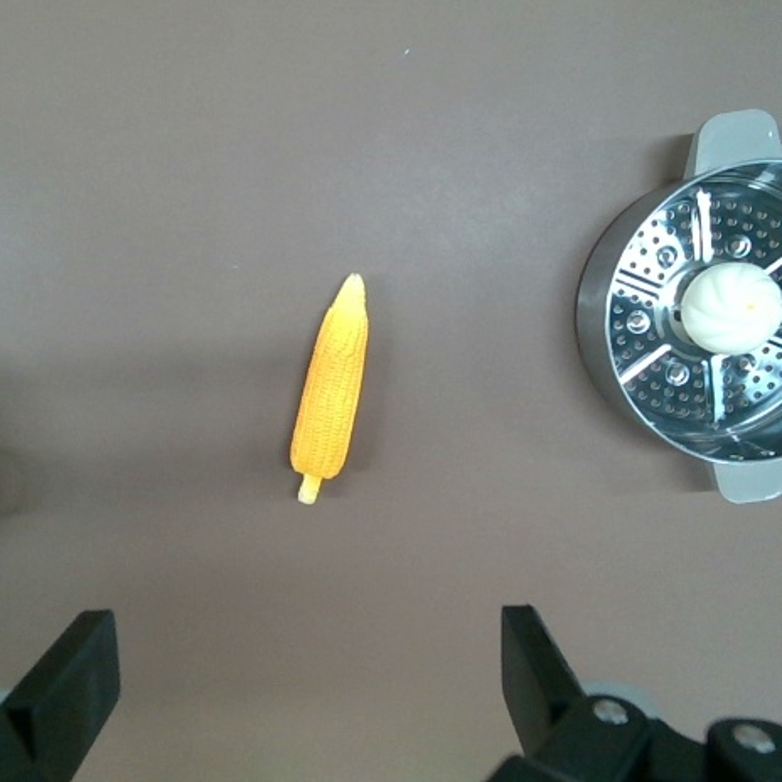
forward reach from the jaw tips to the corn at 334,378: 40 cm
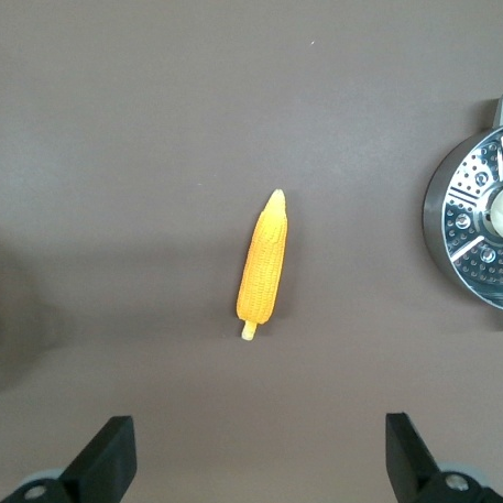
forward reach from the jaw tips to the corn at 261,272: 40 cm
